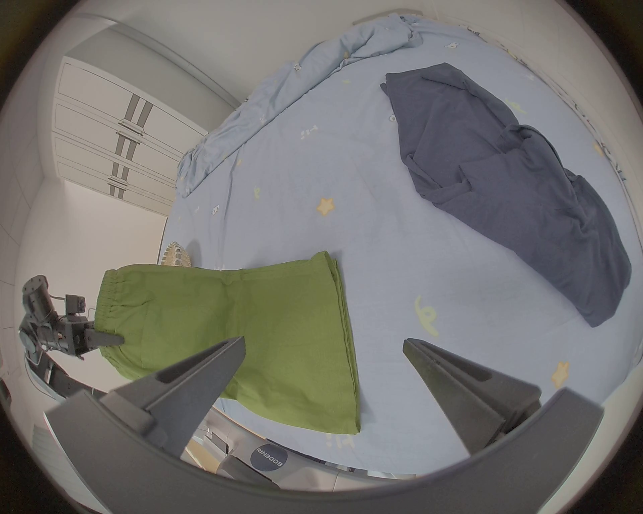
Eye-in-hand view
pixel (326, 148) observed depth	335 millimeters
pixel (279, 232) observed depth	346 millimeters
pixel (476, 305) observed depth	158 millimeters
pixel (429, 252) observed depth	201 millimeters
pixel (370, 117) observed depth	297 millimeters
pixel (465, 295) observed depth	168 millimeters
